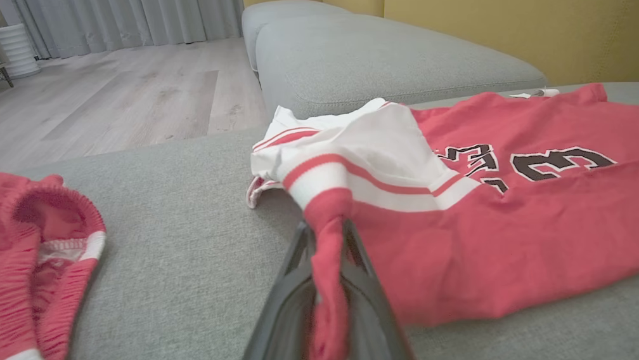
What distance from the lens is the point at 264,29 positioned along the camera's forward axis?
1.300 metres

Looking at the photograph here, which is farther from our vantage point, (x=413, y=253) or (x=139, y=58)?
(x=139, y=58)

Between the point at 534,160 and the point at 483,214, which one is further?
the point at 534,160

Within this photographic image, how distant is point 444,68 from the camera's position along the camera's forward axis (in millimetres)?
606

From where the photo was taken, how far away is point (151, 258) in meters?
0.180

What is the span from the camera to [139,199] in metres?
0.237

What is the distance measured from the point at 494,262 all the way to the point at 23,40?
131.33 inches

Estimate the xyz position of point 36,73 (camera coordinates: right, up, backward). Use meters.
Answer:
(-2.217, 0.833, -2.436)

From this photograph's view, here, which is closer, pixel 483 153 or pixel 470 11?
pixel 483 153

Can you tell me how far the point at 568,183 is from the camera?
0.638ft

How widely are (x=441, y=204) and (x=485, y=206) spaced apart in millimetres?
27

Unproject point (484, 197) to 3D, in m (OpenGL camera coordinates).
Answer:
(0.096, -0.010, -0.178)

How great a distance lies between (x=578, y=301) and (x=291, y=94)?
55.5 cm

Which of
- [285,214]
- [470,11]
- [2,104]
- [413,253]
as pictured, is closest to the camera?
[413,253]

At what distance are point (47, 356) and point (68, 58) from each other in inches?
145.99

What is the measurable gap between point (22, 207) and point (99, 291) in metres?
0.064

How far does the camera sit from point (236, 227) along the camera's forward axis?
7.79 inches

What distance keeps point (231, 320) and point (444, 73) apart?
59.4cm

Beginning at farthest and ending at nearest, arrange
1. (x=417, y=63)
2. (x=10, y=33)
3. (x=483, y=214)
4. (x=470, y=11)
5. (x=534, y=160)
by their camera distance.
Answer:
(x=10, y=33)
(x=470, y=11)
(x=417, y=63)
(x=534, y=160)
(x=483, y=214)

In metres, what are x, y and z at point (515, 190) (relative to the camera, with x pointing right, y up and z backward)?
(0.121, -0.006, -0.188)

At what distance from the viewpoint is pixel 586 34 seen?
0.599 m

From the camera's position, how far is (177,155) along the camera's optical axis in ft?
1.012

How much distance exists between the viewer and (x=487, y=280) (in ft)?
0.459
